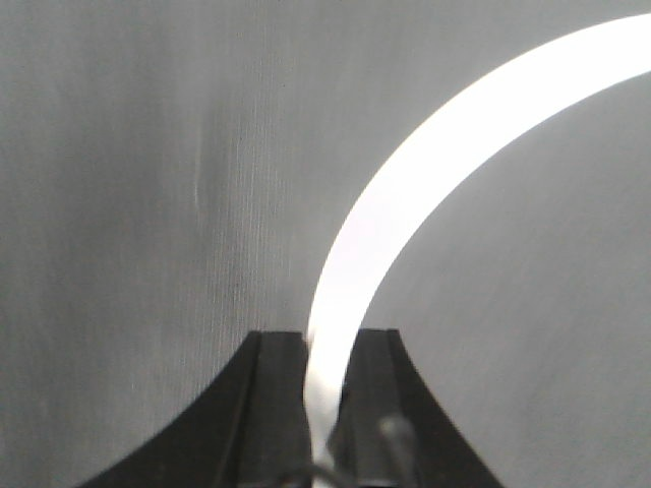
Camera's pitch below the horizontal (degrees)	77
